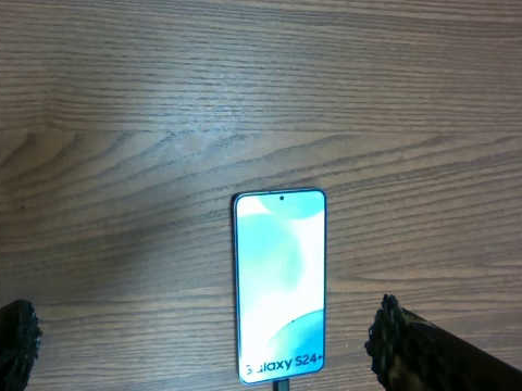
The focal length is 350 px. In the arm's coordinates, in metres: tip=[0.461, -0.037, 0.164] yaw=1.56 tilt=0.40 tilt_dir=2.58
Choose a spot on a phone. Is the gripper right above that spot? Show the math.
Phone: at (278, 216)
Spot straight below the gripper: (159, 215)
Gap right in the picture ≈ 0.090 m
Gap up in the picture ≈ -0.002 m
Picture right, in the arm's axes = (cos(yaw), sin(yaw)) = (cos(1.56), sin(1.56)) = (0.011, 1.000)
Picture up, in the arm's axes = (-sin(yaw), cos(yaw)) = (-1.000, 0.011)
Move = gap right × picture right + gap up × picture up = 0.090 × (0.011, 1.000) + (-0.002) × (-1.000, 0.011) = (0.003, 0.090) m
Goal = tip + move = (0.461, -0.037) + (0.003, 0.090) = (0.464, 0.053) m
Length of the move = √(0.003² + 0.090²) = 0.090 m
Lined up (within 0.02 m)? 0.090 ≥ 0.02, so no
